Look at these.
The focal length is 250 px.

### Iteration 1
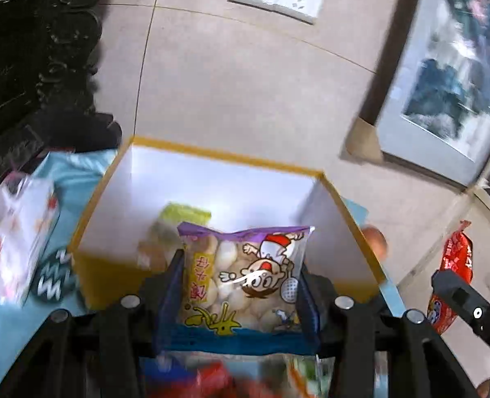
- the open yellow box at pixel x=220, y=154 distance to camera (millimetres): 375
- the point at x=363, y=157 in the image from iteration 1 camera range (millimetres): 528

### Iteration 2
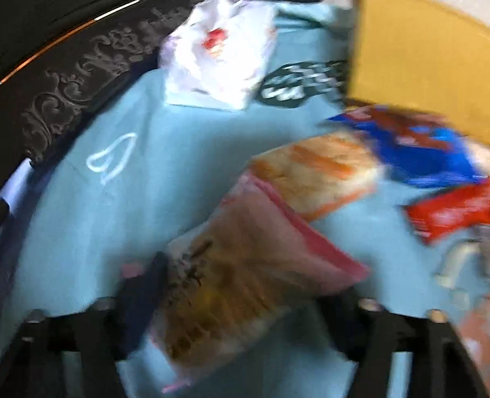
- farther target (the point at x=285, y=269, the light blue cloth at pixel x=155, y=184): light blue cloth at pixel x=155, y=184

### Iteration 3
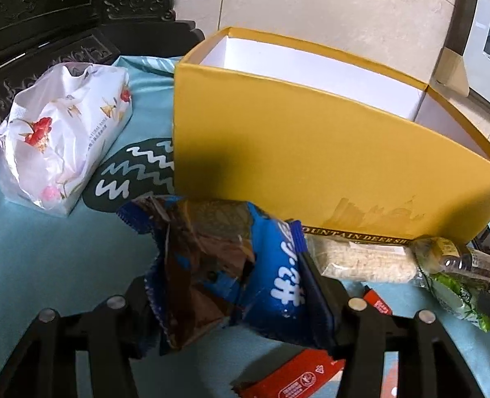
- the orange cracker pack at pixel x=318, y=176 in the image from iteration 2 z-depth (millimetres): 138
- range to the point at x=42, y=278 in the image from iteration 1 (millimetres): 233
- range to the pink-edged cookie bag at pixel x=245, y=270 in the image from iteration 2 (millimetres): 98
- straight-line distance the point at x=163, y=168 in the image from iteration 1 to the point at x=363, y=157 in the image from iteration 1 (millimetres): 431
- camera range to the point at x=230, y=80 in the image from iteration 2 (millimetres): 218
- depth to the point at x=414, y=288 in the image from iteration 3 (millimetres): 181
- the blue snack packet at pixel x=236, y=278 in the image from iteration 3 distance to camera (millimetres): 89
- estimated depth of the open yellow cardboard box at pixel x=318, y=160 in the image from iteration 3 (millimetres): 144
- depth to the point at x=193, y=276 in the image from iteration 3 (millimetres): 87
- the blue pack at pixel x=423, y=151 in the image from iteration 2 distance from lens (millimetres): 116
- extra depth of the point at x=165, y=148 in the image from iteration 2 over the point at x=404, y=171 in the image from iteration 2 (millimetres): 64
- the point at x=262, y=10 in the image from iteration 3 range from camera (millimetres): 362
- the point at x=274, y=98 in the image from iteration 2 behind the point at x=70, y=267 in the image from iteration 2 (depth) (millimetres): 110
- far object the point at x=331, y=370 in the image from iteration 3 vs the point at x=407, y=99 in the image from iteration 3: point at x=407, y=99 in the image from iteration 3
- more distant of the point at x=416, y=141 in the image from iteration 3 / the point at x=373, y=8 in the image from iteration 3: point at x=373, y=8 in the image from iteration 3
